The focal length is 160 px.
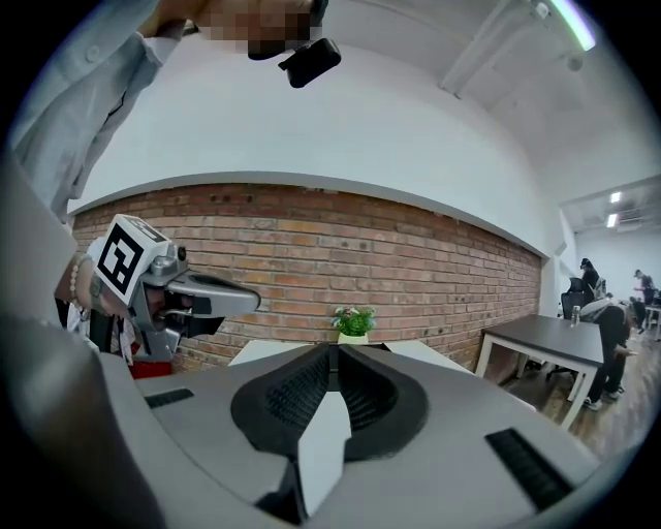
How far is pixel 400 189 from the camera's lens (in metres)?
0.58

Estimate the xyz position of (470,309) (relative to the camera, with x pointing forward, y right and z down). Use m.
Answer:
(0.777, 0.873, 0.281)

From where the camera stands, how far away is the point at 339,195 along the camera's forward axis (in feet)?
2.27

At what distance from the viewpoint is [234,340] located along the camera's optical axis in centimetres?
59.1

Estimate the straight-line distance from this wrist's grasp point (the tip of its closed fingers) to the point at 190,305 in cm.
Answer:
15.0

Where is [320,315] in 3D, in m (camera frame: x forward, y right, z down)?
(0.654, -0.054, 0.219)

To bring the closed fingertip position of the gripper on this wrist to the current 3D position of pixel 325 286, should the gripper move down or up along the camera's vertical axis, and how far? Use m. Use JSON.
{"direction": "down", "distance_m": 0.039}

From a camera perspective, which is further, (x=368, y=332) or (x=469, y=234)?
(x=469, y=234)

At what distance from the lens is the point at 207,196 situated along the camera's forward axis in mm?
603

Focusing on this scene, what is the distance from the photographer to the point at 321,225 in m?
0.68

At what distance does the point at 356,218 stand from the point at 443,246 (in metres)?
0.53

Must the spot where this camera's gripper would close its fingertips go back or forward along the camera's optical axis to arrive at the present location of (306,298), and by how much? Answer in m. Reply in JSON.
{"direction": "forward", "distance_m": 0.543}

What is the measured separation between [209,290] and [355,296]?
0.60 meters

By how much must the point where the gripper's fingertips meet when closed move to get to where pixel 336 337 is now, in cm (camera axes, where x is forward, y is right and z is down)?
(55.1, 2.1, 27.0)

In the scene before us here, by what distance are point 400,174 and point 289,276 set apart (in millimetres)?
655

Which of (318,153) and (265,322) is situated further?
(265,322)

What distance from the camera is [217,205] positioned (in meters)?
0.61

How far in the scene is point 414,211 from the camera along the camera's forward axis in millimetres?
744

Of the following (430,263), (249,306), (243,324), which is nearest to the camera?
(249,306)

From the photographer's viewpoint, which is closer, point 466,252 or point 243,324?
point 243,324

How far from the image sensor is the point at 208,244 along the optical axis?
0.60m

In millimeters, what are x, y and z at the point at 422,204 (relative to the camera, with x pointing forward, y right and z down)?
(663, 435, -297)

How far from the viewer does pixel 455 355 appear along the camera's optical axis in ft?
2.46

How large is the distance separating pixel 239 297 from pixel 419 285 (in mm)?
793

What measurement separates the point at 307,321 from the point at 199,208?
2.473ft

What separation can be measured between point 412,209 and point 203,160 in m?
1.02

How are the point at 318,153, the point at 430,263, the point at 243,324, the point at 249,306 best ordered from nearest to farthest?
1. the point at 249,306
2. the point at 318,153
3. the point at 243,324
4. the point at 430,263
